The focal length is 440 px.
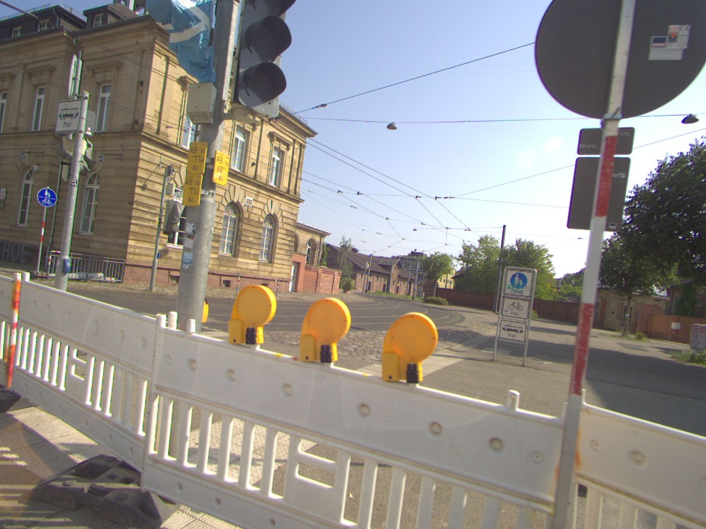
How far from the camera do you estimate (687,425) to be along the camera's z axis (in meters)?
6.24

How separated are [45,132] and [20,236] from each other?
482 centimetres

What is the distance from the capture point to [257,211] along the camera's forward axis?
24416 mm

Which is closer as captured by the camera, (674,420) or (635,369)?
(674,420)

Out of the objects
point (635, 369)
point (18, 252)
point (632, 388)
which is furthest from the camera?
point (18, 252)

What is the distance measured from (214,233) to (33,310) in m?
1.92

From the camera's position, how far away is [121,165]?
58.2 feet

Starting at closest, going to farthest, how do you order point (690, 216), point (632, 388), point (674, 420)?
point (674, 420) → point (632, 388) → point (690, 216)

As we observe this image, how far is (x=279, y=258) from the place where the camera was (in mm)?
26791

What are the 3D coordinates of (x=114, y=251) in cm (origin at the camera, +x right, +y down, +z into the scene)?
(-982, -52, 1751)

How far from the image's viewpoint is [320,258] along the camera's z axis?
42.4 metres

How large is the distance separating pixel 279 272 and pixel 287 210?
3.79 metres

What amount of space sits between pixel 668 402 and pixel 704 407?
2.19ft

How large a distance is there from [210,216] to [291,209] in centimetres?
2507

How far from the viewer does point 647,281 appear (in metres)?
26.4

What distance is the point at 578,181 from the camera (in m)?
4.02

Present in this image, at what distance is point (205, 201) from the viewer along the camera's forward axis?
2750 mm

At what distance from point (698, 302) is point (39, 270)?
64.0 meters

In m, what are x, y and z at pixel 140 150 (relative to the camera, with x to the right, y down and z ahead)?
(-8.59, -4.43, 17.30)

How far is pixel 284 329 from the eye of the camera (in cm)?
1073

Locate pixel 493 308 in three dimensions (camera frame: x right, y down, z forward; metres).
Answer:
(15.11, 4.62, 47.52)

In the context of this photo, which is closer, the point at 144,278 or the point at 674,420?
the point at 674,420

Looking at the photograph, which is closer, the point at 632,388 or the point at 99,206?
the point at 632,388
